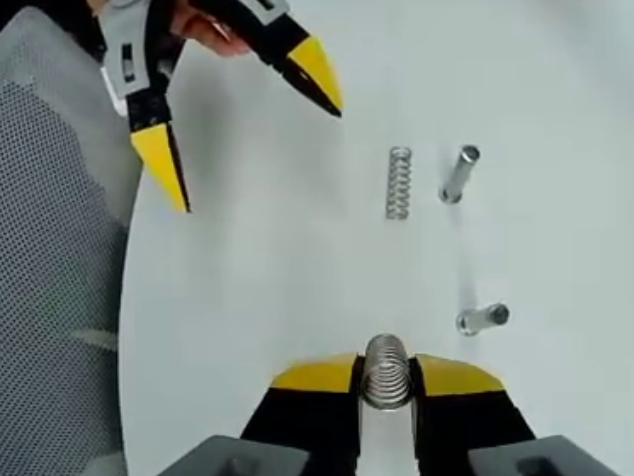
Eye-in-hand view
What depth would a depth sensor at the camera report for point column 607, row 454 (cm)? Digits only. 16.0
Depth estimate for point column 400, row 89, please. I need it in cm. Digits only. 29.2
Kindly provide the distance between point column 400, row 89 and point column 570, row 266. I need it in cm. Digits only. 20.6
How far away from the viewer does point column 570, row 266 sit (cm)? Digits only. 21.9
